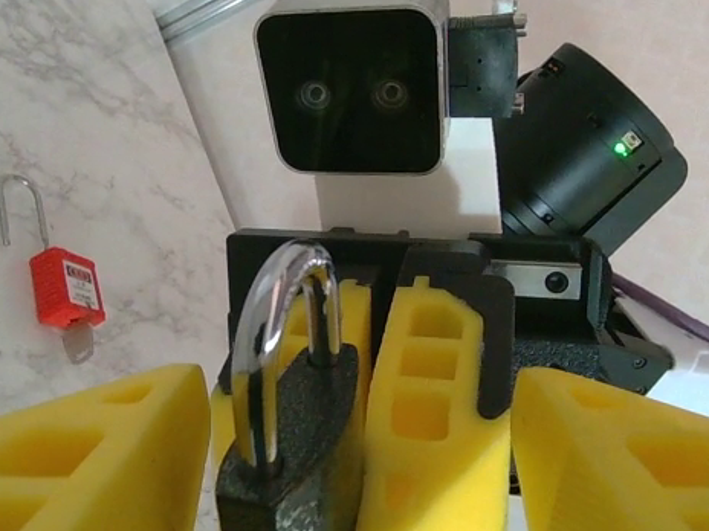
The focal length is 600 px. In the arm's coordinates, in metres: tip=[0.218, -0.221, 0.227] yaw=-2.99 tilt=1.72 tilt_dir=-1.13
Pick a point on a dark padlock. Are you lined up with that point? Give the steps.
Dark padlock: pixel (288, 492)
Spot straight below the gripper: left of the picture
Gap right in the picture: about -0.007 m, after correcting for the viewing angle (in raw pixels, the point is right of the landing spot)
Gap up in the picture: about -0.028 m
Picture right, in the arm's axes = (cos(yaw), sin(yaw)) = (cos(-2.99), sin(-2.99)) = (-0.989, -0.151)
Picture up, in the arm's axes = (-sin(yaw), cos(yaw)) = (0.151, -0.989)
Move = gap right * picture right + gap up * picture up = -0.007 * (-0.989, -0.151) + (-0.028) * (0.151, -0.989) = (0.003, 0.029) m
Goal = tip + move = (0.218, -0.221) + (0.003, 0.029) = (0.221, -0.192) m
Distance to move = sqrt(0.003^2 + 0.029^2) = 0.029 m
Lined up (within 0.02 m)? 0.029 >= 0.02, so no
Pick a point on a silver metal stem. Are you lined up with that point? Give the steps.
Silver metal stem: pixel (301, 266)
Spot straight below the gripper: left of the picture
Gap right in the picture: about -0.027 m, after correcting for the viewing angle (in raw pixels, the point is right of the landing spot)
Gap up in the picture: about -0.017 m
Picture right, in the arm's axes = (cos(yaw), sin(yaw)) = (cos(-2.99), sin(-2.99)) = (-0.989, -0.151)
Picture up, in the arm's axes = (-sin(yaw), cos(yaw)) = (0.151, -0.989)
Move = gap right * picture right + gap up * picture up = -0.027 * (-0.989, -0.151) + (-0.017) * (0.151, -0.989) = (0.024, 0.021) m
Goal = tip + move = (0.218, -0.221) + (0.024, 0.021) = (0.242, -0.200) m
Distance to move = sqrt(0.024^2 + 0.021^2) = 0.032 m
Lined up (within 0.02 m)? 0.032 >= 0.02, so no
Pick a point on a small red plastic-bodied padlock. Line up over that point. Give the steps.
Small red plastic-bodied padlock: pixel (63, 275)
Spot straight below the gripper: left of the picture
Gap right in the picture: about -0.029 m, after correcting for the viewing angle (in raw pixels, the point is right of the landing spot)
Gap up in the picture: about 0.263 m
Picture right, in the arm's axes = (cos(yaw), sin(yaw)) = (cos(-2.99), sin(-2.99)) = (-0.989, -0.151)
Picture up, in the arm's axes = (-sin(yaw), cos(yaw)) = (0.151, -0.989)
Move = gap right * picture right + gap up * picture up = -0.029 * (-0.989, -0.151) + 0.263 * (0.151, -0.989) = (0.068, -0.256) m
Goal = tip + move = (0.218, -0.221) + (0.068, -0.256) = (0.286, -0.477) m
Distance to move = sqrt(0.068^2 + (-0.256)^2) = 0.265 m
Already lined up (within 0.02 m)? 0.265 >= 0.02, so no
